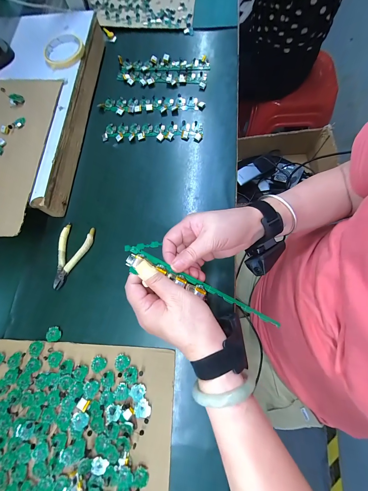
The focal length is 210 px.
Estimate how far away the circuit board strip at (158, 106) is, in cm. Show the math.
Opposite edges: (98, 108), (205, 103)
Real size across the view: about 25.2 cm
Size in the image = sqrt((205 - 98)^2 + (108 - 103)^2) = 107 px
Distance = focal length * real size / size in the image = 210 * 25.2 / 107 = 49.5 cm
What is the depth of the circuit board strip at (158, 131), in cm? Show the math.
Opposite edges: (104, 132), (203, 131)
Real size across the view: about 22.0 cm
Size in the image = sqrt((203 - 104)^2 + (132 - 131)^2) = 99 px
Distance = focal length * real size / size in the image = 210 * 22.0 / 99 = 46.7 cm
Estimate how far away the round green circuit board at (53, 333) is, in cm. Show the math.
Opposite edges: (45, 334), (61, 334)
Real size across the view: about 2.8 cm
Size in the image = 61 - 45 = 16 px
Distance = focal length * real size / size in the image = 210 * 2.8 / 16 = 36.8 cm
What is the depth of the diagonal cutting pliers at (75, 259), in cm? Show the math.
Opposite edges: (70, 224), (56, 290)
Real size across the view: about 13.0 cm
Size in the image = sqrt((70 - 56)^2 + (290 - 224)^2) = 67 px
Distance = focal length * real size / size in the image = 210 * 13.0 / 67 = 40.7 cm
